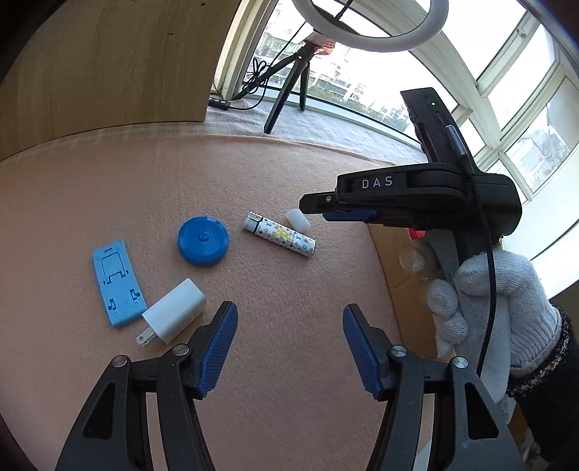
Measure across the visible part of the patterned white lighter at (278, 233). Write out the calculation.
Actual size ≈ 8.2 cm
Endpoints: (245, 219), (314, 249)
Size in pixels = √((314 - 245)² + (249 - 219)²) = 75 px
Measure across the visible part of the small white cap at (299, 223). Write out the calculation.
Actual size ≈ 3.5 cm
Endpoints: (289, 209), (307, 233)
Size in pixels = √((307 - 289)² + (233 - 209)²) = 30 px
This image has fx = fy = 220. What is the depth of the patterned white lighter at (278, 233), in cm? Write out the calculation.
Distance from the camera = focal length × actual size / size in pixels = 220 × 8.2 / 75 = 24.1 cm
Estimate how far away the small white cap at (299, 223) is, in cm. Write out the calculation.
Distance from the camera = focal length × actual size / size in pixels = 220 × 3.5 / 30 = 25.7 cm
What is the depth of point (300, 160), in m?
0.345
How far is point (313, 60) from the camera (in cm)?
41.5
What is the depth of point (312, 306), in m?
0.220
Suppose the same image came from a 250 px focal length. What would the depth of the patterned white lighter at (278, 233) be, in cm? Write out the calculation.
Distance from the camera = focal length × actual size / size in pixels = 250 × 8.2 / 75 = 27.3 cm
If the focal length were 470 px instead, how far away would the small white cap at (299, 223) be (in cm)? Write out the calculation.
Distance from the camera = focal length × actual size / size in pixels = 470 × 3.5 / 30 = 54.8 cm
